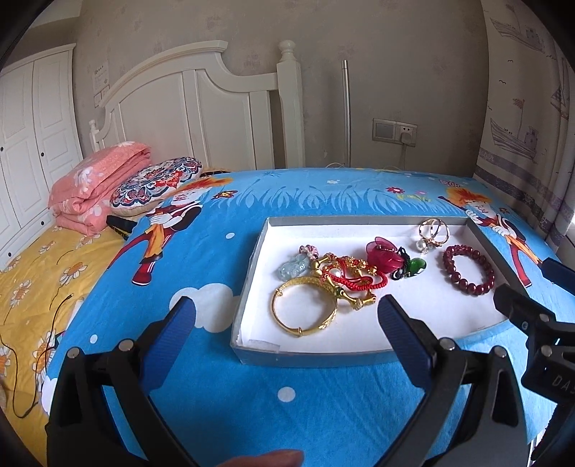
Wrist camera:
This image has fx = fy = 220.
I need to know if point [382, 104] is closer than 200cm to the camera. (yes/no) yes
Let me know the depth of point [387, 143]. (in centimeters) 71.8cm
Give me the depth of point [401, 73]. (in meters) 0.549m
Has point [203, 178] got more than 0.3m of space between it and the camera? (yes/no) yes
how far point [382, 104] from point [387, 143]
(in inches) 5.9in
